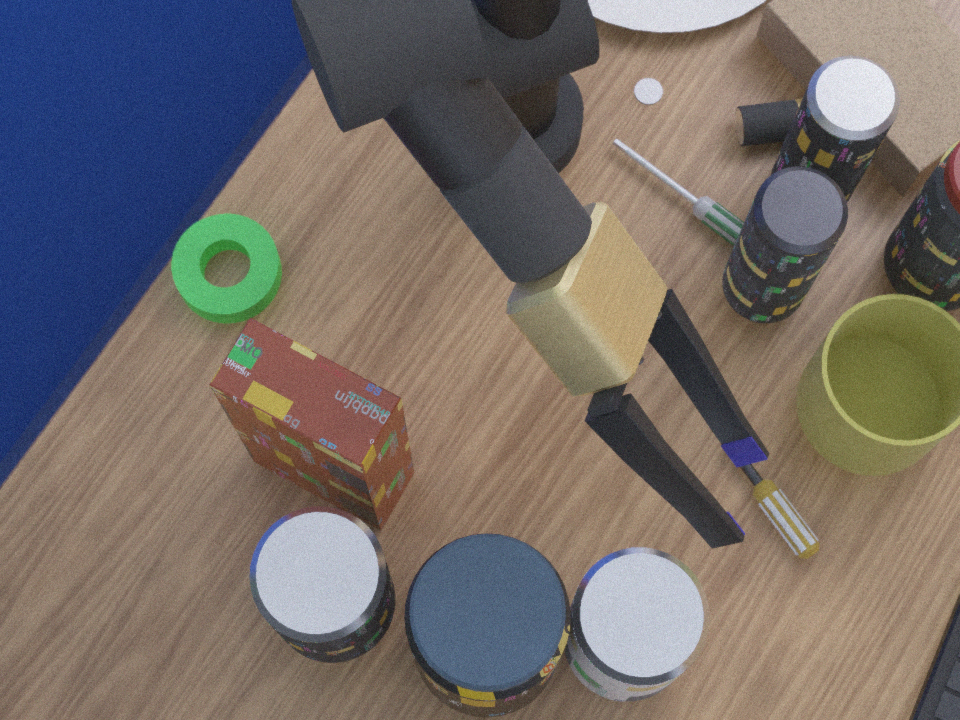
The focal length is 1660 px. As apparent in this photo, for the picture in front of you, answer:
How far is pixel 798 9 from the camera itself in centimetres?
106.2

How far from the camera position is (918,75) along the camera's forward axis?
3.441 ft

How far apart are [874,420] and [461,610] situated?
1.051 ft

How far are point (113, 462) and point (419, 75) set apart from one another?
15.85 inches

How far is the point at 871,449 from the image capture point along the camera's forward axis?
963mm

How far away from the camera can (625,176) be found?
3.530 feet

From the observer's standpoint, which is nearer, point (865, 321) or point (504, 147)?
point (504, 147)

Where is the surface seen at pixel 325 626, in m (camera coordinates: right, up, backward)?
(-0.082, -0.142, -0.884)

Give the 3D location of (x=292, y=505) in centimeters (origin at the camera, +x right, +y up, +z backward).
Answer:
(-11.5, -8.9, -101.4)

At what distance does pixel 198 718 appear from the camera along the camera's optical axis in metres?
0.978

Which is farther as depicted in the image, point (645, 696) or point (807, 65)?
point (807, 65)

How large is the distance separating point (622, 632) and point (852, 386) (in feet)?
0.823

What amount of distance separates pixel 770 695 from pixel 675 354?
0.242 meters

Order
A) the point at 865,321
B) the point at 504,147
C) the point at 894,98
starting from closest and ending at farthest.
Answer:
the point at 504,147 → the point at 894,98 → the point at 865,321

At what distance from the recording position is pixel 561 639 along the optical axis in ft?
2.839

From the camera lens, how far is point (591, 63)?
0.958 m

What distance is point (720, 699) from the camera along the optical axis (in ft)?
3.221
